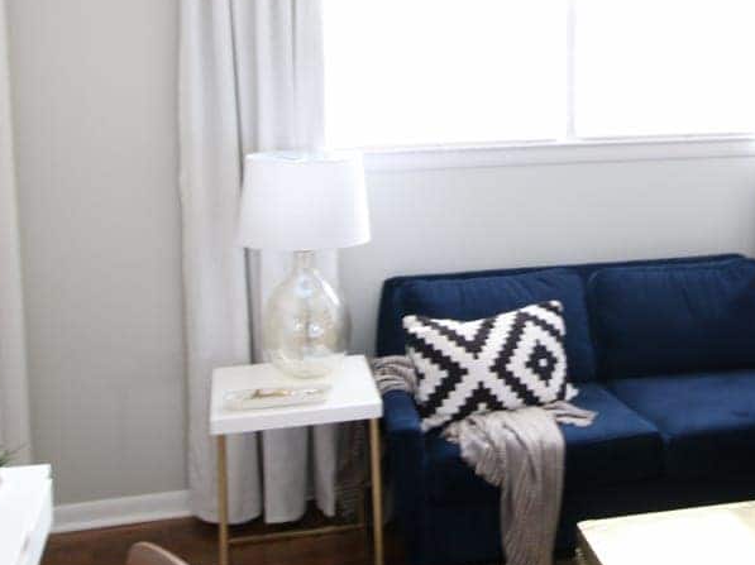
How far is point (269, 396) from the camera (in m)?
3.059
